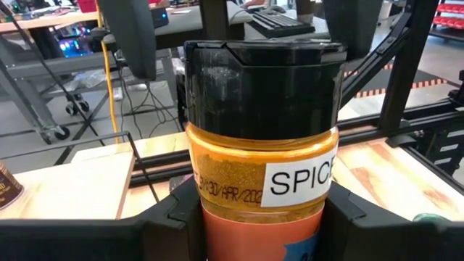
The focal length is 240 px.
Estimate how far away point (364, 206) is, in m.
0.065
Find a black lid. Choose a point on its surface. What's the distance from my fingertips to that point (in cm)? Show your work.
Where the fingertips would meet: pixel (255, 174), depth ~ 11.0 cm
Black lid: pixel (263, 83), depth ~ 4.8 cm
Ahead = object depth - fingertip depth = 4.8 - 11.0 = -6.2 cm
Right of the fingertips ~ -0.4 cm
Down from the fingertips ~ -2.9 cm
Total distance = sqrt(ahead**2 + right**2 + down**2) = sqrt((-6.2)**2 + (-0.4)**2 + (-2.9)**2) = 6.9 cm
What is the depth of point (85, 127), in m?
2.332
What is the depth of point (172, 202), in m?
0.067
